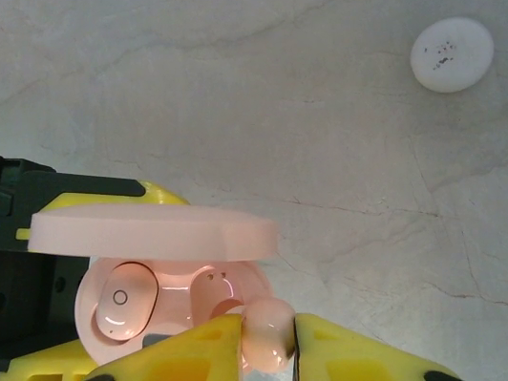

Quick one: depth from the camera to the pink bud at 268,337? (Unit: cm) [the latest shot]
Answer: around 8.3 centimeters
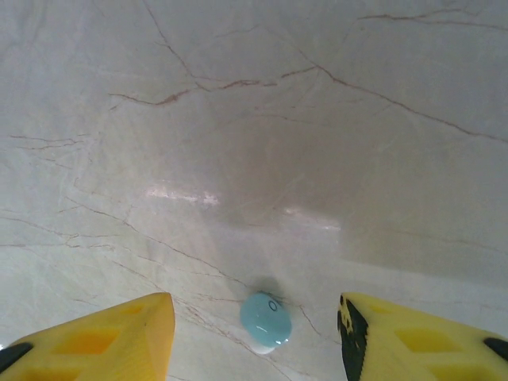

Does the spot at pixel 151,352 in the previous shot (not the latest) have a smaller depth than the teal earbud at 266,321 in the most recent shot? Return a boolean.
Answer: true
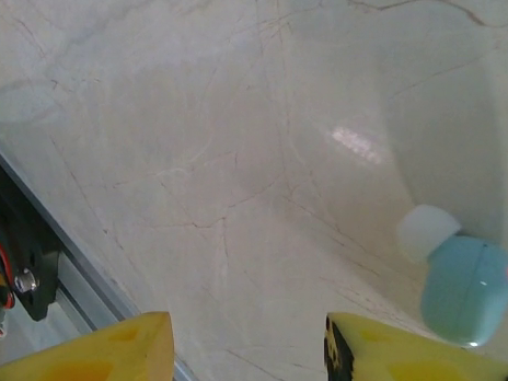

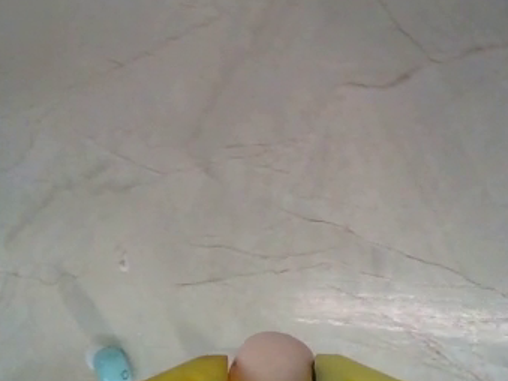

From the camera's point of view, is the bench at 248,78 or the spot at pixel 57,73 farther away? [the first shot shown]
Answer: the spot at pixel 57,73
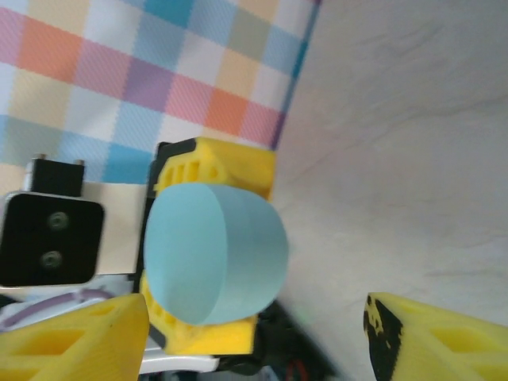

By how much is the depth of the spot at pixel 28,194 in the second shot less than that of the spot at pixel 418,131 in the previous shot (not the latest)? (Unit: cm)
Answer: 5.2 centimeters
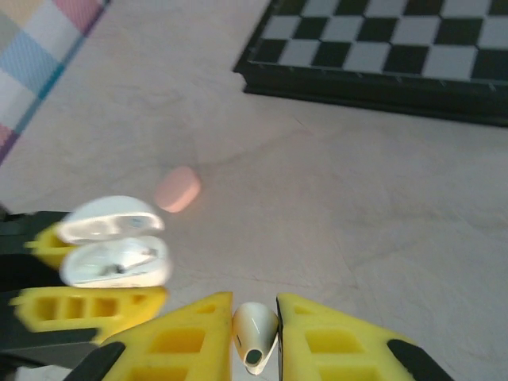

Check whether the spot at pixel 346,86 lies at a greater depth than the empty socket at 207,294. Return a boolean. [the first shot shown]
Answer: true
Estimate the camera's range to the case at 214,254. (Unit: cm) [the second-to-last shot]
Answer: around 7.9 centimeters
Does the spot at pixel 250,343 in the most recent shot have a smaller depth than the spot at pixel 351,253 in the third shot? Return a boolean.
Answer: true
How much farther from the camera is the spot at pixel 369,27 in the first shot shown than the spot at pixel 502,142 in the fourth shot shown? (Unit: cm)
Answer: 11.0 centimeters
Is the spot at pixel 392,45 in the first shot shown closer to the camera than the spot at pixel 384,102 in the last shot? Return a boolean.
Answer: true
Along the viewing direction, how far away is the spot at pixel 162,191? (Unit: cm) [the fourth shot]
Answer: around 25.6 centimeters
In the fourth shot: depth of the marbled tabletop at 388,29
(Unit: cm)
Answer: around 18.5 centimeters
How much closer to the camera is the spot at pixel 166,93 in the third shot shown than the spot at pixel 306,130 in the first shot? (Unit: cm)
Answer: 15.9 centimeters
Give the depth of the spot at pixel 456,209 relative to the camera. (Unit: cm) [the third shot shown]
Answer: around 8.8 centimeters
